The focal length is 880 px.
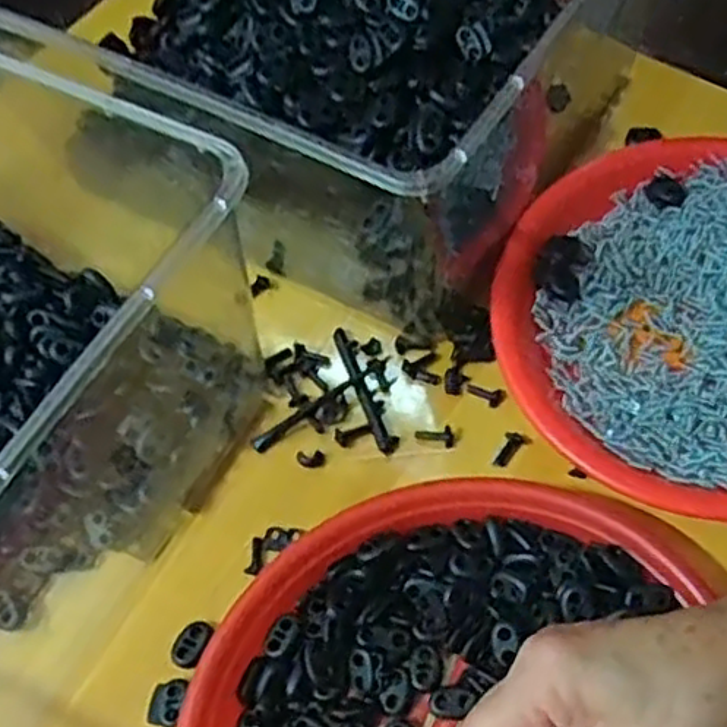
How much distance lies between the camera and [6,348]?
483 mm

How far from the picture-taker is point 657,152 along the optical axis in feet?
1.645

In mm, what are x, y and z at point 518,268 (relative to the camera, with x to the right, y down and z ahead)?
(85, -49, 472)

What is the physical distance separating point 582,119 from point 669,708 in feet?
1.307

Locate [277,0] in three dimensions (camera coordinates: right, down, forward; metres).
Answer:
(-0.041, -0.194, 0.528)

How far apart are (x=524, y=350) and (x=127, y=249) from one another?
24.2 centimetres

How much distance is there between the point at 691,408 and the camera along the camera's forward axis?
417 mm

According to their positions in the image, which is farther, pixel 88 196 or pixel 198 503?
pixel 88 196

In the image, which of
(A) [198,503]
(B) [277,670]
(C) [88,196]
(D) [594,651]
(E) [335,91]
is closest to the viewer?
(D) [594,651]

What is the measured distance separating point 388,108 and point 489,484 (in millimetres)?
209

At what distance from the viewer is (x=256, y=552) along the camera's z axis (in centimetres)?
42.6

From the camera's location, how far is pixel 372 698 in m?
0.369

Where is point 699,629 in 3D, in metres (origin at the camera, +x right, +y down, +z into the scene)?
(0.106, 0.084, 0.256)

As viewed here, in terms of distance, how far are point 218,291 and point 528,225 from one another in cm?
16.9

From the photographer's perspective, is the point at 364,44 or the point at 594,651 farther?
the point at 364,44

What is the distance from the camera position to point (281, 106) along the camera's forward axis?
1.616 feet

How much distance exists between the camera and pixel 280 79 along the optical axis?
496 millimetres

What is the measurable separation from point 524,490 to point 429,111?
0.701 feet

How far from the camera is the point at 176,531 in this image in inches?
17.14

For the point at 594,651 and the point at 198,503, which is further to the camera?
the point at 198,503

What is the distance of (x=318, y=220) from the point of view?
0.497 meters

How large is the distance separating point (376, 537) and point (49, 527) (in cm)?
15.7

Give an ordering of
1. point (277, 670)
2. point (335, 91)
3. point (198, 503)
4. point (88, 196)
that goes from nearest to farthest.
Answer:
point (277, 670) < point (198, 503) < point (335, 91) < point (88, 196)
